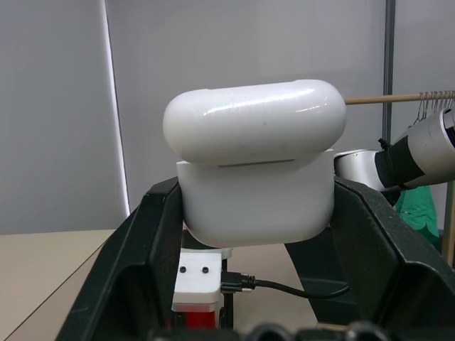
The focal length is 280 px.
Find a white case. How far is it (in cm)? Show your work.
Pixel: (254, 175)
Edges: (251, 86), (266, 243)
Span in the image = sqrt((266 - 251)^2 + (243 - 86)^2) = 158 px
Physical span ≈ 4.9 cm
Distance from the camera = focal length * physical span / span in the image = 280 * 4.9 / 158 = 8.7 cm
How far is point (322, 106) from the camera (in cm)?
7.3
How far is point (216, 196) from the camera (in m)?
0.088
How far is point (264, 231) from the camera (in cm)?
8.9
